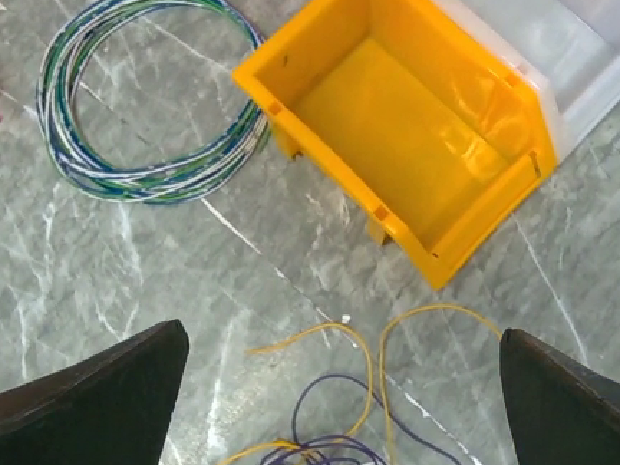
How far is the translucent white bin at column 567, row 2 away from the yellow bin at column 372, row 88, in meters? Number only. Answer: 0.159
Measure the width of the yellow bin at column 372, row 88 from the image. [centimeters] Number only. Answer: 12.0
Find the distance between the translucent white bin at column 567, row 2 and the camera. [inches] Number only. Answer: 16.3
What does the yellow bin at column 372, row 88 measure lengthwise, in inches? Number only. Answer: 7.1
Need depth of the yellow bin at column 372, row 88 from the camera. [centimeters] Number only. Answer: 41.3
